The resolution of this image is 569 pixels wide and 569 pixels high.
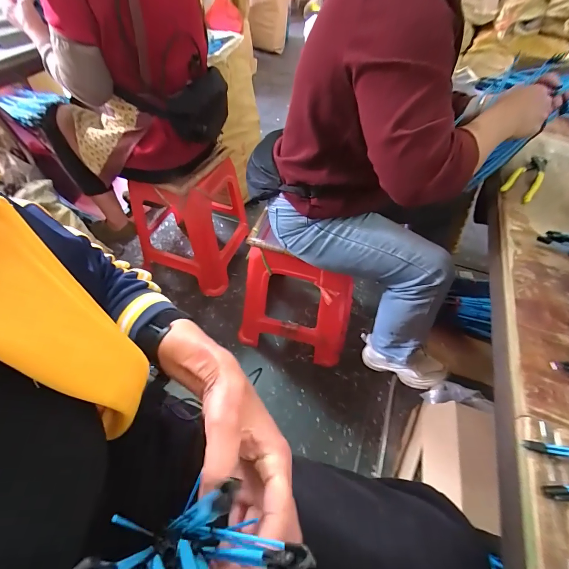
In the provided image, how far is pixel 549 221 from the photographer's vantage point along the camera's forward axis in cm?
52.4

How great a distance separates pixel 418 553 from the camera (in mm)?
307

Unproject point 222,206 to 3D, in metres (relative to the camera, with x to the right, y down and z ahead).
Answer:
(-0.298, -0.373, 1.495)

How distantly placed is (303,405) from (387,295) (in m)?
0.53

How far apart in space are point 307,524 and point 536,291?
1.334ft

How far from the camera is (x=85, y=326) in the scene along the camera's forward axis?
0.647ft

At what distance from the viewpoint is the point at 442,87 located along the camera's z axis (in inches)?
15.99

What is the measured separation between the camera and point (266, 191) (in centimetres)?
73.2

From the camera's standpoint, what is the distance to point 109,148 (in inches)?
33.98

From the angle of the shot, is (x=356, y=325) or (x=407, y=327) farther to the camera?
(x=356, y=325)

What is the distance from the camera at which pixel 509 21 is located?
1.88m

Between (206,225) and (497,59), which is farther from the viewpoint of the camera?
(497,59)

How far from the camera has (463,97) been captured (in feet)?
2.48

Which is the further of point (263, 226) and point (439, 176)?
point (263, 226)

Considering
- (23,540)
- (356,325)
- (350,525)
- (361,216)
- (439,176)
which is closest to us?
(23,540)

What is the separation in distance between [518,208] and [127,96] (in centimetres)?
88.3

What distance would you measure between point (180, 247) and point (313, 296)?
69.2cm

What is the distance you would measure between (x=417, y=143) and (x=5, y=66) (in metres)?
1.28

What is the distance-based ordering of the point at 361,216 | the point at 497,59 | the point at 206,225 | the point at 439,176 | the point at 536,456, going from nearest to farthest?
the point at 536,456, the point at 439,176, the point at 361,216, the point at 206,225, the point at 497,59

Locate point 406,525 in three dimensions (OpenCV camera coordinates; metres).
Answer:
(0.124, 0.244, 0.317)

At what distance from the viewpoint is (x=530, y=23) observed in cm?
182.0

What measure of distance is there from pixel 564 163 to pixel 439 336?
793mm

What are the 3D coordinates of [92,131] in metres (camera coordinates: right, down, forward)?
(-0.525, -0.419, 0.856)
